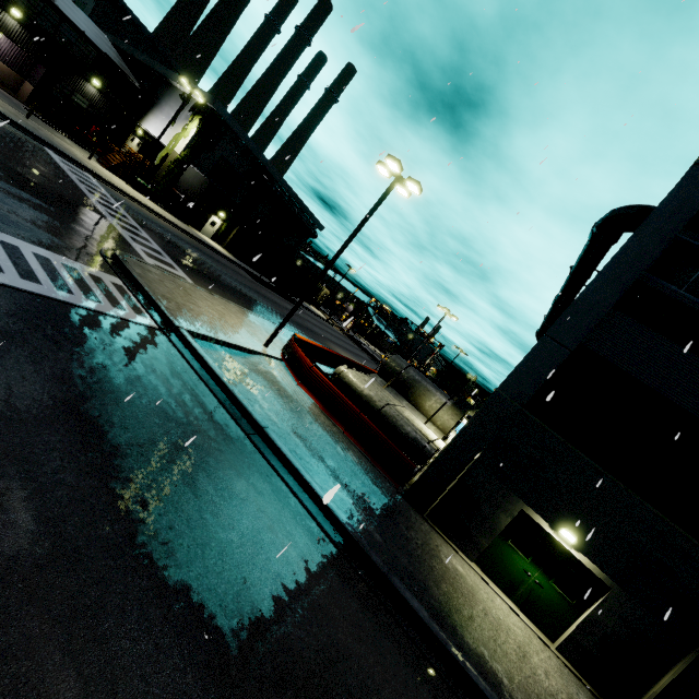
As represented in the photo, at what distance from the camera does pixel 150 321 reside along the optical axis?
10.7 meters

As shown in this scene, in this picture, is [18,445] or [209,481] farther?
[209,481]

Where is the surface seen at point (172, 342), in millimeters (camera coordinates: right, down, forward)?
(-5273, -211, 10383)

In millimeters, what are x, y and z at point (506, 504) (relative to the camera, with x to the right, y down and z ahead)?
(5213, 5140, 11625)

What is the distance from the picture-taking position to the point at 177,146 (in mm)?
31594

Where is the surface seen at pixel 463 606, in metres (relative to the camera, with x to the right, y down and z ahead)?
(3.07, 6.92, 9.40)

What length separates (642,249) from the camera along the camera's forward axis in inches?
450

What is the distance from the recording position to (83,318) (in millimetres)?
8250

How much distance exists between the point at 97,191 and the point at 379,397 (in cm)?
2096

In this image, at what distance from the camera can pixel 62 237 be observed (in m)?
11.5

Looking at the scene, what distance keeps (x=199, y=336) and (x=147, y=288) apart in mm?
2411

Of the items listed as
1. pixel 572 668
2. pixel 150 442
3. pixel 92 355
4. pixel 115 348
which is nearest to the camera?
pixel 150 442

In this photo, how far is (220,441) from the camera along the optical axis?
25.8 ft

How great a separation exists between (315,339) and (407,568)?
2445 centimetres

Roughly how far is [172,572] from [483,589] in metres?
9.90

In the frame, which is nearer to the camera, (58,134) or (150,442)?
(150,442)

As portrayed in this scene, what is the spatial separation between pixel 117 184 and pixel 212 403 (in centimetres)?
2691

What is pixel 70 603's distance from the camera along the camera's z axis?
358cm

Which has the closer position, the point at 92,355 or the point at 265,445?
the point at 92,355

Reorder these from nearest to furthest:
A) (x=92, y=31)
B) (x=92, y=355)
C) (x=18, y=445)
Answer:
(x=18, y=445)
(x=92, y=355)
(x=92, y=31)

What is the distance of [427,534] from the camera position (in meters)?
11.3

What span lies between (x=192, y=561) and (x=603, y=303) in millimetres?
13282

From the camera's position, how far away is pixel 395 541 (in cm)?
1009
